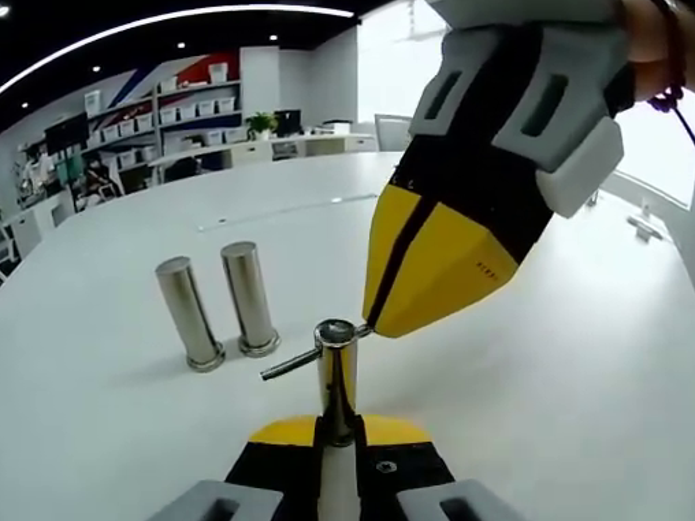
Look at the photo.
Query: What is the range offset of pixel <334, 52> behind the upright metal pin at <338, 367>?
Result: 4.11 meters
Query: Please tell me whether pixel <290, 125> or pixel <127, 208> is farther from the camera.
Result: Pixel <290, 125>
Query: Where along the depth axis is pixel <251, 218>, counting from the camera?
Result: 0.39 meters
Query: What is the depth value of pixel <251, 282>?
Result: 0.14 meters
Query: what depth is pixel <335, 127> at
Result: 3.64 meters
